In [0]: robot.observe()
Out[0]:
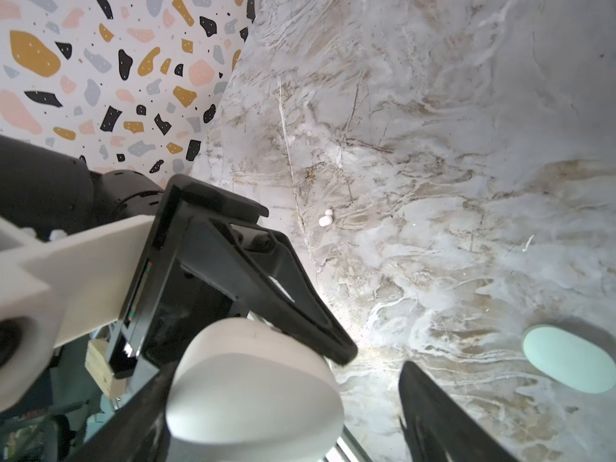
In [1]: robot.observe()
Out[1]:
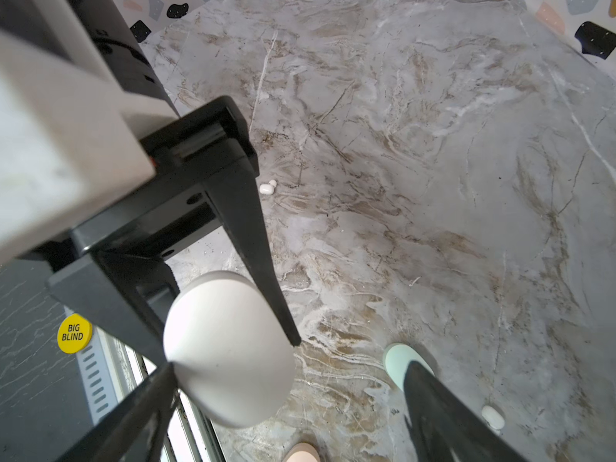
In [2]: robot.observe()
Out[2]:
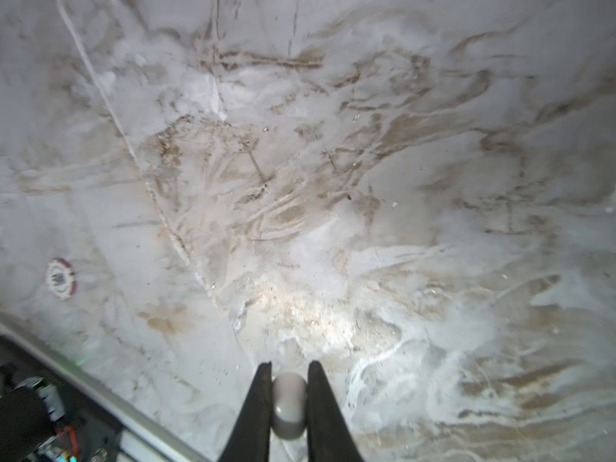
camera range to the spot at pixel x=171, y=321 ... 0.23 meters
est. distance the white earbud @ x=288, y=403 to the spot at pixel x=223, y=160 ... 0.17 meters
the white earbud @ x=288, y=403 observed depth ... 0.08 meters
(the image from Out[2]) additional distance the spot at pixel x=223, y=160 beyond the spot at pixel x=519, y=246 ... 0.03 meters
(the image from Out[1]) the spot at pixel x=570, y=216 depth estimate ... 0.36 meters
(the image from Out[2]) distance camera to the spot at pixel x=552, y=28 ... 0.15 meters
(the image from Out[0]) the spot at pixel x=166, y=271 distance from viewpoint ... 0.12 meters
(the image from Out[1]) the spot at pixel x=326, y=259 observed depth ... 0.36 meters
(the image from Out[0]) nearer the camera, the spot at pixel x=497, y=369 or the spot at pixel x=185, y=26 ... the spot at pixel x=497, y=369
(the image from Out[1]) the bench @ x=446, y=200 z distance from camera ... 0.37 meters
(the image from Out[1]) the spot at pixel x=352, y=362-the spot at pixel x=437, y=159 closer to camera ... the spot at pixel x=352, y=362
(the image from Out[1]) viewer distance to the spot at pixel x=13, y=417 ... 0.33 meters
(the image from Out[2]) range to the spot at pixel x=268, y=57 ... 0.18 meters
